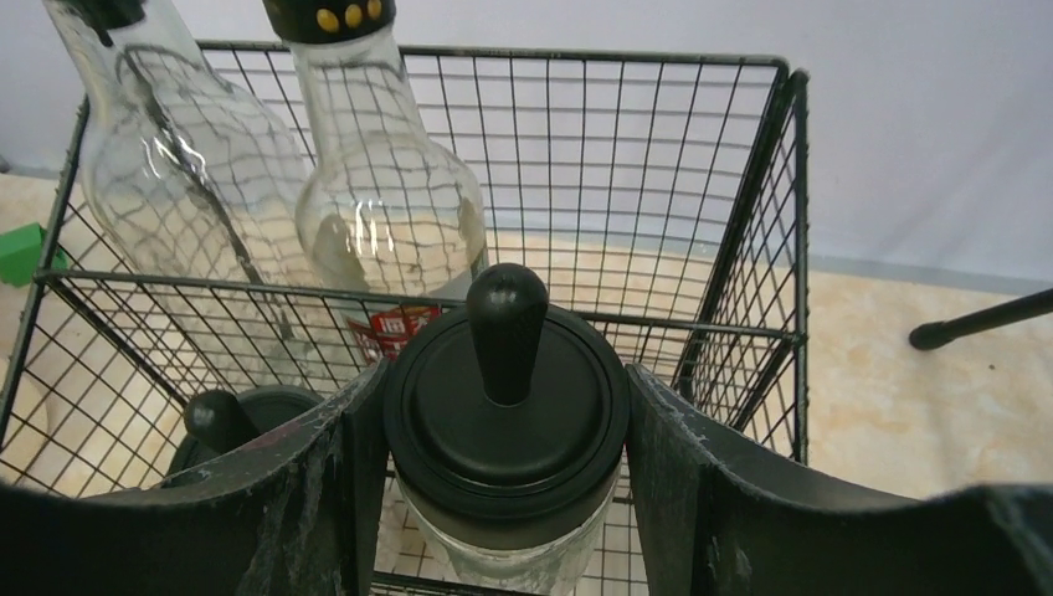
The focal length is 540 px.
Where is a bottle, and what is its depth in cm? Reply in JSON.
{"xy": [389, 210], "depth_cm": 16.5}
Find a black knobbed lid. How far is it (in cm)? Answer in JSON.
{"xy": [506, 400], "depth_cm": 12.2}
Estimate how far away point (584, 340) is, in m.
0.137
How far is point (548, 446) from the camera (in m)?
0.119
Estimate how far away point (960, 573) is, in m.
0.040
